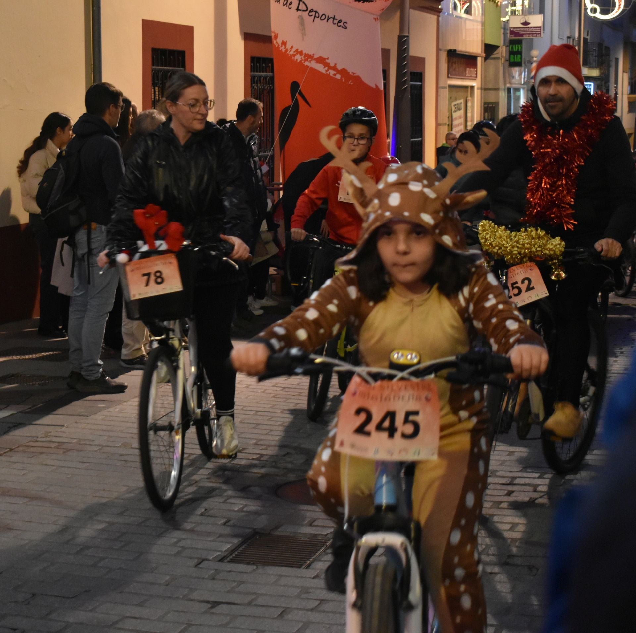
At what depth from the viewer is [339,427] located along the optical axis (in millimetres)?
5517

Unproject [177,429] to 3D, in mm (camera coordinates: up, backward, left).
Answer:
(-569, -10362, 711)

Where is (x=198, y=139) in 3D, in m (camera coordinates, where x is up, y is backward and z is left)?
(0.93, -10.76, 0.63)

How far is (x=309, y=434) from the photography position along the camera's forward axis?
13.2 meters

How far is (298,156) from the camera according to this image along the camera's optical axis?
20.4 m

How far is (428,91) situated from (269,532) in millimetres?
36090

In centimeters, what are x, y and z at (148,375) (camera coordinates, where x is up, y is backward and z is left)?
(-28, -973, 80)

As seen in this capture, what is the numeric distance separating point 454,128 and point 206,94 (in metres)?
29.6

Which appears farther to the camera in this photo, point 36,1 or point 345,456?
point 36,1

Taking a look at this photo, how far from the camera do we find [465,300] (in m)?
6.16

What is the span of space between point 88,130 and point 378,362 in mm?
9310

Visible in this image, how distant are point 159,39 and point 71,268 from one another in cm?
984

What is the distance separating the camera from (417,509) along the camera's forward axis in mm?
5739

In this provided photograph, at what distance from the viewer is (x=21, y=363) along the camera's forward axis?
17.2 m

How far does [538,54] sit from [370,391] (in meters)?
65.0

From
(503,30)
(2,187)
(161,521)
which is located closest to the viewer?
(161,521)

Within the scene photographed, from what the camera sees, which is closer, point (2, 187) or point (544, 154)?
point (544, 154)

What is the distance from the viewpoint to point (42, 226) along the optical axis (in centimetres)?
2000

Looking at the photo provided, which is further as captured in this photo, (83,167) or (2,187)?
(2,187)

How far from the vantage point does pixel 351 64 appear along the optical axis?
20.7m

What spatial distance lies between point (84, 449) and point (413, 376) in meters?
7.07

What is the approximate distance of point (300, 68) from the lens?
20.4m

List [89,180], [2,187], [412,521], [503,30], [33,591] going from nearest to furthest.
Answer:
[412,521] < [33,591] < [89,180] < [2,187] < [503,30]
